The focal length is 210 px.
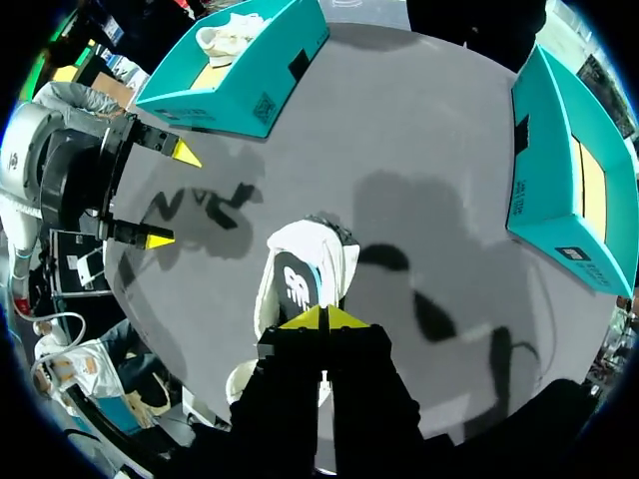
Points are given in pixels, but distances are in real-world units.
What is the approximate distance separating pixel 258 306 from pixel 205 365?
0.975 feet

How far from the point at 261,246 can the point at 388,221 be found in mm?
187

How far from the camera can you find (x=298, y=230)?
7.39 inches

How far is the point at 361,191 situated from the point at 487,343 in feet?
0.988

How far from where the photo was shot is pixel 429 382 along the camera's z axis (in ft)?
0.740

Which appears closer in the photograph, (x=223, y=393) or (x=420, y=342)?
(x=420, y=342)

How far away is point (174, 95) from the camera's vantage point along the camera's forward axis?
0.711 feet

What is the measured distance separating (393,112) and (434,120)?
0.211ft

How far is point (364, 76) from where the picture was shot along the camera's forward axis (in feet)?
0.944

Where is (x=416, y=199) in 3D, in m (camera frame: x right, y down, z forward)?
(0.121, -0.040, 0.257)

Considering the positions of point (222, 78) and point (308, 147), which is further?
point (308, 147)

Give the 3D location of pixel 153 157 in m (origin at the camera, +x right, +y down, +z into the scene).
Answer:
(-0.483, -0.205, 0.426)

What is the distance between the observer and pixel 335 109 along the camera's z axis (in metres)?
0.296

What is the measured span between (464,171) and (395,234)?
138mm

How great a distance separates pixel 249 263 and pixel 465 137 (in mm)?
385

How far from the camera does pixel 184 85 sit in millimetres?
390

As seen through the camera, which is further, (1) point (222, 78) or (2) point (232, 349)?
(2) point (232, 349)

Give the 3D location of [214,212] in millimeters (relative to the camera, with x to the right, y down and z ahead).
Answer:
(-195, -31, 338)

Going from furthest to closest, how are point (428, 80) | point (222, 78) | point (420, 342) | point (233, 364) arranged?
point (233, 364)
point (428, 80)
point (420, 342)
point (222, 78)

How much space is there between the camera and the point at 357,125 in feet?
0.935

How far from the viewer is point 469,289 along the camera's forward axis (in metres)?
0.228

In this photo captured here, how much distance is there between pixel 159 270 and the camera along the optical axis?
0.374 meters

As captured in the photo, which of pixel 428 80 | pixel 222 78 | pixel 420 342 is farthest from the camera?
pixel 428 80
